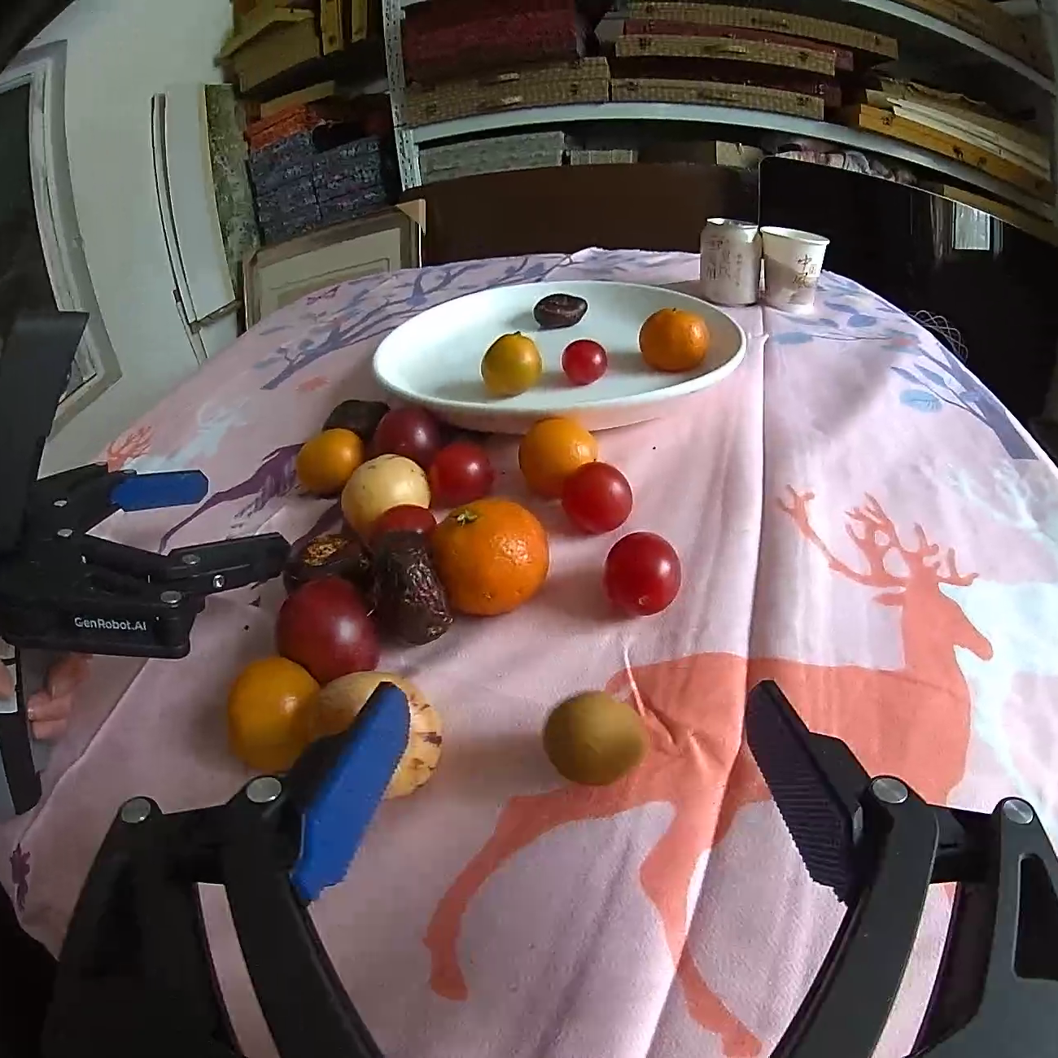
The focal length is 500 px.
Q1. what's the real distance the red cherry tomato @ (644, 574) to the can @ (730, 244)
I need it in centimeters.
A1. They're about 41.6 centimeters apart.

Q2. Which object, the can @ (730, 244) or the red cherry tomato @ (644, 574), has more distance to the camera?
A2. My answer is the can.

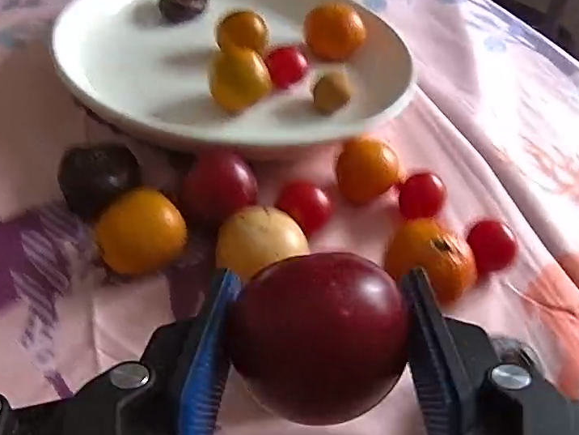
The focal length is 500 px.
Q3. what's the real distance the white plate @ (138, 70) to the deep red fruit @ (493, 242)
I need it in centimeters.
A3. They're about 25.3 centimeters apart.

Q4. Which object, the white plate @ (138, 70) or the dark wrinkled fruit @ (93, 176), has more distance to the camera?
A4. My answer is the white plate.

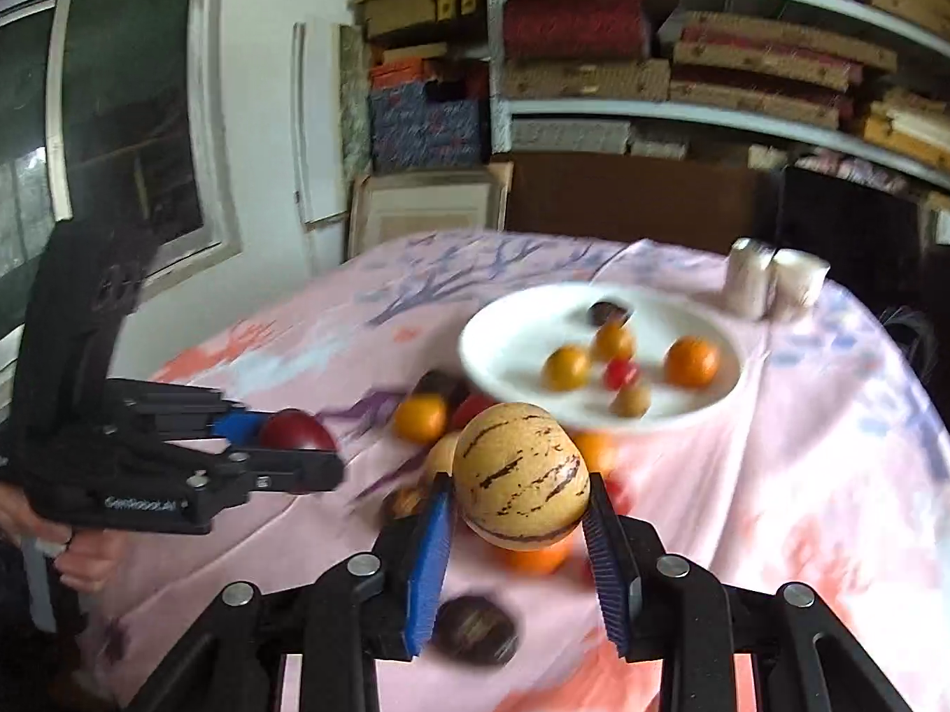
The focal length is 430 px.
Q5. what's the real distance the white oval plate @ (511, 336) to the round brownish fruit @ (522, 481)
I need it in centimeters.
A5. They're about 34.3 centimeters apart.

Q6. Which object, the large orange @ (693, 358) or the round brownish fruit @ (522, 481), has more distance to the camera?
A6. My answer is the large orange.

